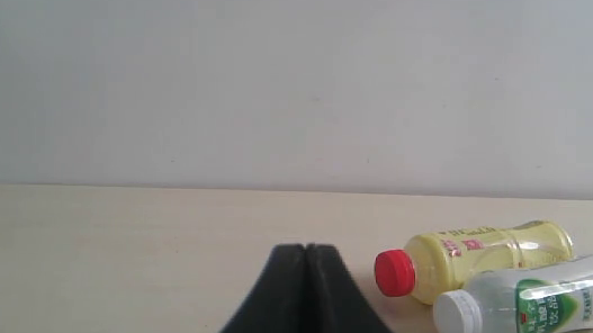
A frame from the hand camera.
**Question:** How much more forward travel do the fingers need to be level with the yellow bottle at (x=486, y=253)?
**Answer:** About 0.338m.

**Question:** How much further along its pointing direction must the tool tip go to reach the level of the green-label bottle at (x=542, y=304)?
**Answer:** About 0.270m.

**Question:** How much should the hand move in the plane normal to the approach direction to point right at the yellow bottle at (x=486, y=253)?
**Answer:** 0.165m right, then 0.205m down.

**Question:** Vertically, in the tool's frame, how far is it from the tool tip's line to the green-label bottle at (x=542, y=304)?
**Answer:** 0.209m down.

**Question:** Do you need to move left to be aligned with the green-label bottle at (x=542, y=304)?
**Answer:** No.

